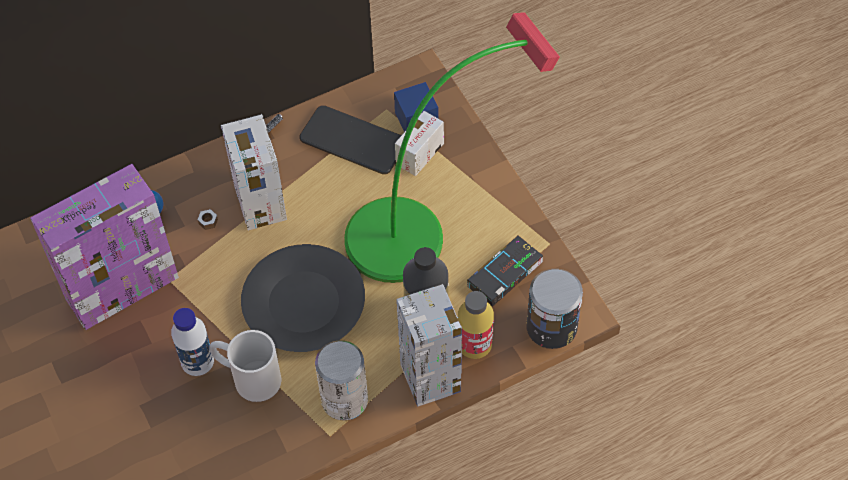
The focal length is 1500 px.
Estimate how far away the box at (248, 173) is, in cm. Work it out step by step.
Physical span ≈ 6.4 cm
Opposite edges: (233, 177), (277, 166)
Span in the image = √((277 − 233)² + (177 − 166)²) = 45 px
Distance from the camera = focal length × physical span / span in the image = 1500 × 6.4 / 45 = 213.3 cm
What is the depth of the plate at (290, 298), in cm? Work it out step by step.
Physical span ≈ 18.0 cm
Opposite edges: (241, 298), (364, 298)
Span in the image = 364 − 241 = 123 px
Distance from the camera = focal length × physical span / span in the image = 1500 × 18.0 / 123 = 219.5 cm
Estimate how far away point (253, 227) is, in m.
2.27
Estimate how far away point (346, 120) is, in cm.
237.4
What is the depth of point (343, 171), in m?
2.33
